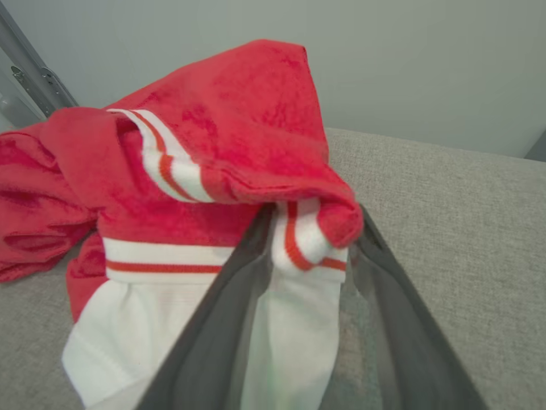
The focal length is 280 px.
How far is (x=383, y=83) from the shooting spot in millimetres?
407

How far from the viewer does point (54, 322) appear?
13.7 centimetres

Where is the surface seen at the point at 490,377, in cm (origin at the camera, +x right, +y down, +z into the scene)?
(8.0, 6.4, 9.2)

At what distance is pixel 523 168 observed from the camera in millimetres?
156

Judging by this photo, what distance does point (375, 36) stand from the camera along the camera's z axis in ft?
1.179

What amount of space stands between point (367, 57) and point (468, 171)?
30.0 cm

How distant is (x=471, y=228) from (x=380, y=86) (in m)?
0.350

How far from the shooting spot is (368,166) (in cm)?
16.8

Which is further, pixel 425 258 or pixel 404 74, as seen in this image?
pixel 404 74

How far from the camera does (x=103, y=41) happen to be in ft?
1.717

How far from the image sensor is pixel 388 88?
409 mm

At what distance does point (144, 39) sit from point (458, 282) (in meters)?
0.581

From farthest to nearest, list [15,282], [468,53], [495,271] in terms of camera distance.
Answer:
[468,53]
[15,282]
[495,271]

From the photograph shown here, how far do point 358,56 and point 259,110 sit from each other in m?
0.340

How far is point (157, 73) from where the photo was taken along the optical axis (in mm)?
536

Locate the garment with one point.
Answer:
(212,142)

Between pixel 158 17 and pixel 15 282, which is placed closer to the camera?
pixel 15 282

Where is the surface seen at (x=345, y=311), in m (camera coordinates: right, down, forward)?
(0.031, 0.045, 0.116)
